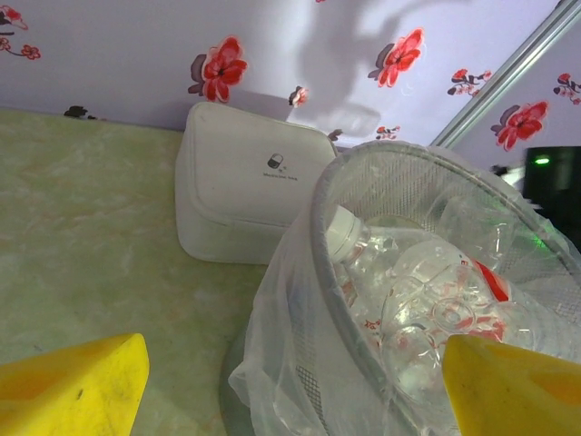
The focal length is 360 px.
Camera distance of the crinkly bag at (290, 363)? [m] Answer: 0.199
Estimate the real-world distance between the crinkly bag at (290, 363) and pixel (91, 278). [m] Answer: 0.307
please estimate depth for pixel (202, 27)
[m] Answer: 0.514
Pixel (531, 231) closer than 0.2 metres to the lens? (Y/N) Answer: N.
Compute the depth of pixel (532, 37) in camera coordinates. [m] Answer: 0.718
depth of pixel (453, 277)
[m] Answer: 0.210
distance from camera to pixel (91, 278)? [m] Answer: 0.404
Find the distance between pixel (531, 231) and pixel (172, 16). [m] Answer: 0.509
